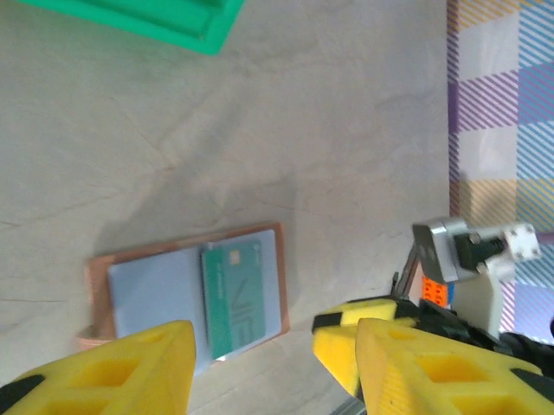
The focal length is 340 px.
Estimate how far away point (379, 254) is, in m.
0.424
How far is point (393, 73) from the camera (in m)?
0.430
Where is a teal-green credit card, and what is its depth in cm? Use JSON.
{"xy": [231, 267], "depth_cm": 26.5}
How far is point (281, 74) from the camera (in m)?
0.305
